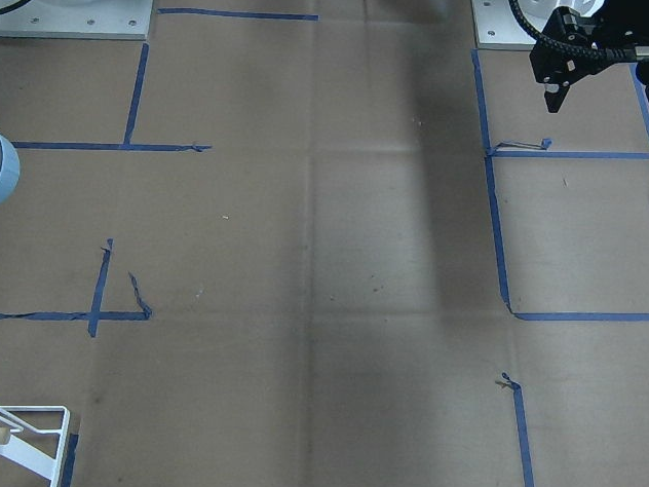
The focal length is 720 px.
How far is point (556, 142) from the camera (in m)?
1.00
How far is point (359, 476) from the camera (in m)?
0.77
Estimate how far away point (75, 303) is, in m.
0.85
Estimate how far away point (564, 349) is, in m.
0.85
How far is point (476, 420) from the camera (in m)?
0.80
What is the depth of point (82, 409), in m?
0.79
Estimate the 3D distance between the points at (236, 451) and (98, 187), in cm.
39.3
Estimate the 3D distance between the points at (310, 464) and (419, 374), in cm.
15.8
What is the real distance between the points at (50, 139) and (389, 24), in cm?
51.4
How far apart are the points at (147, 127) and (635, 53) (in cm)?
71.2
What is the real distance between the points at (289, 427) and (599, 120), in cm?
60.6
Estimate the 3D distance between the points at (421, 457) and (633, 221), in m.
0.42
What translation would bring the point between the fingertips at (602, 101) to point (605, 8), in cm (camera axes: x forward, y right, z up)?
-9.8, -3.0, 5.3
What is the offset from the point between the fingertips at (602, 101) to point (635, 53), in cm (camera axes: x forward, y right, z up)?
-17.5, -3.7, 0.3
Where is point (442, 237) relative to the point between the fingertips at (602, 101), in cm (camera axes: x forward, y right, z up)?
28.9, -10.9, -13.0
